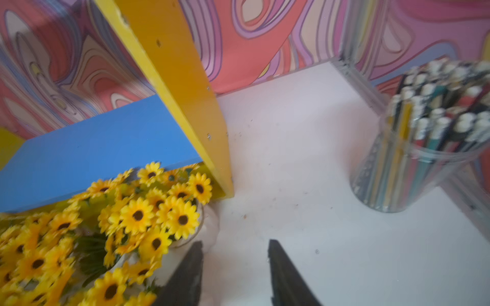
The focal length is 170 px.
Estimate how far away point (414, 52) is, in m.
0.34
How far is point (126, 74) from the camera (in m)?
0.53
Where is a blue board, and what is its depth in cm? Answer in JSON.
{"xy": [135, 135], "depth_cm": 32.4}
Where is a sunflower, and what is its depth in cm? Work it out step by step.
Position in the image: (136, 215)
Endpoints: (121, 218), (153, 213)
Span in pixels = √((153 − 121)² + (218 − 213)²) = 32 px
Physical span ≈ 3.8 cm
Depth = focal length × physical span / span in pixels = 170 × 3.8 / 32 = 20.2 cm
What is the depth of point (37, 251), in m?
0.24
